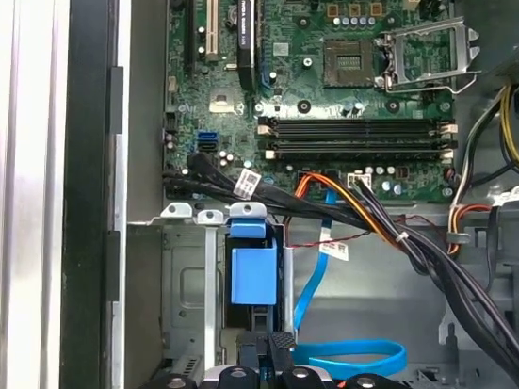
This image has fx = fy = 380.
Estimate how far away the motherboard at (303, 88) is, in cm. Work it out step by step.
True size ≈ 22.7 cm
Edge pixels: (166, 88), (441, 88)
Size in the image = 441 - 166 = 275 px
Depth = focal length · true size / size in the image = 380 · 22.7 / 275 = 31.4 cm
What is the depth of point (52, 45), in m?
0.356
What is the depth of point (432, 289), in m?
0.323
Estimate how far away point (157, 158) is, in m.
0.293
